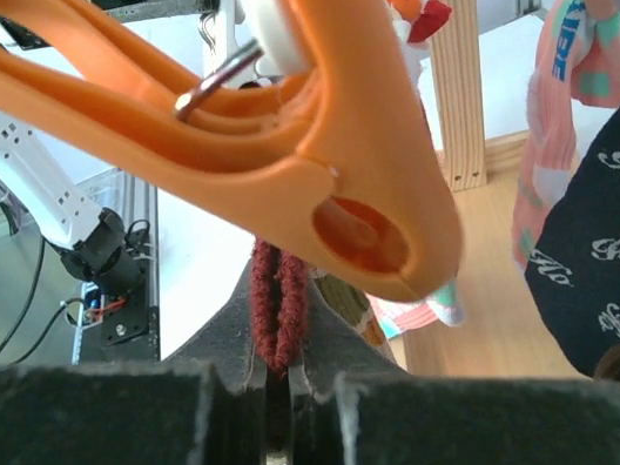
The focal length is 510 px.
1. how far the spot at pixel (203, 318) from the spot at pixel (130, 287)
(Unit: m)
0.134 m
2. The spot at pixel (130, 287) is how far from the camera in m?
0.715 m
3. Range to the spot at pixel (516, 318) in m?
0.526 m
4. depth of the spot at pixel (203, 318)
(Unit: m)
0.661 m
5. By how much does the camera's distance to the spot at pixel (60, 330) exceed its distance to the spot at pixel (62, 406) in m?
0.695 m
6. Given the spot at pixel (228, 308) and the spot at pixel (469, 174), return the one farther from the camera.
the spot at pixel (469, 174)
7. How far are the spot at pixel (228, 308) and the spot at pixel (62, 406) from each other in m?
0.075 m
